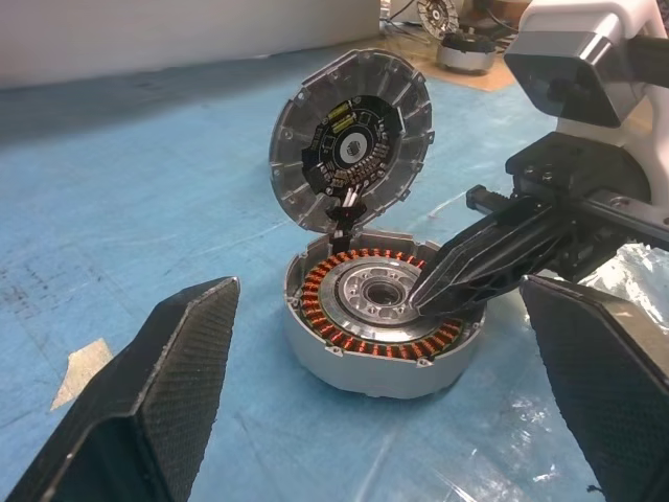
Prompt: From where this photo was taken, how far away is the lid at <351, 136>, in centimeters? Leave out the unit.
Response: 18.7

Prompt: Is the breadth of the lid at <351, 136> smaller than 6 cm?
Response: No.

